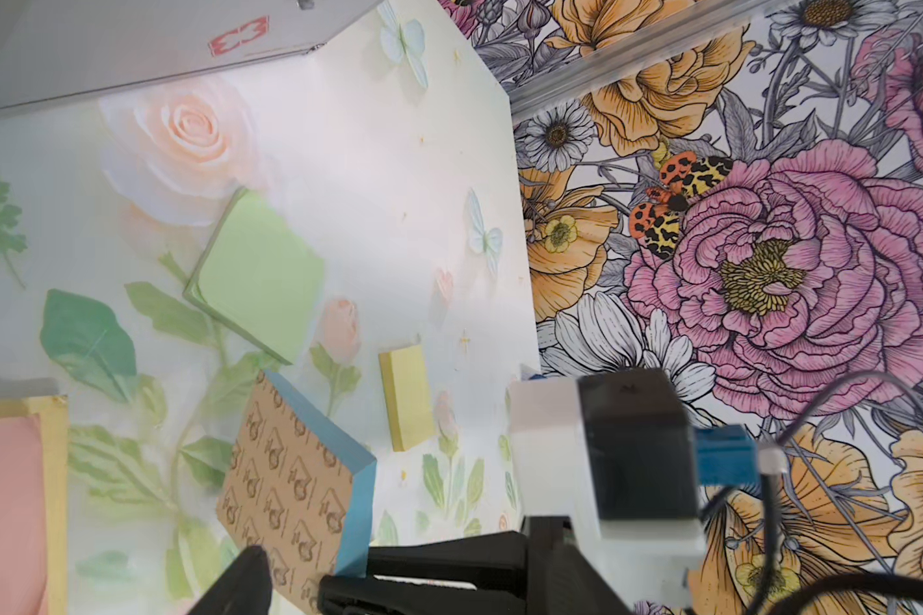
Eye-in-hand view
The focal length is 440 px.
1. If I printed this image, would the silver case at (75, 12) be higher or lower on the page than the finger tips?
higher
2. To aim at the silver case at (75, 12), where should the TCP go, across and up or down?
left 10.6 cm, then up 10.7 cm
